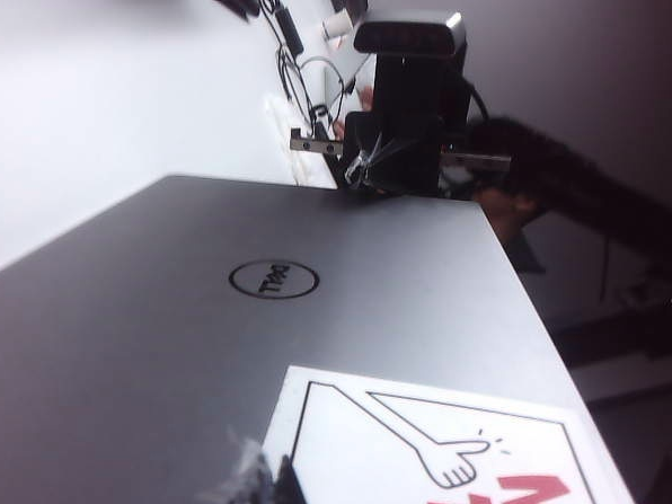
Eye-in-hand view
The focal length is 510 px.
Current distance from fingertips to the tilted laptop lid at pixel (290, 337)?
Roughly 2.9 inches

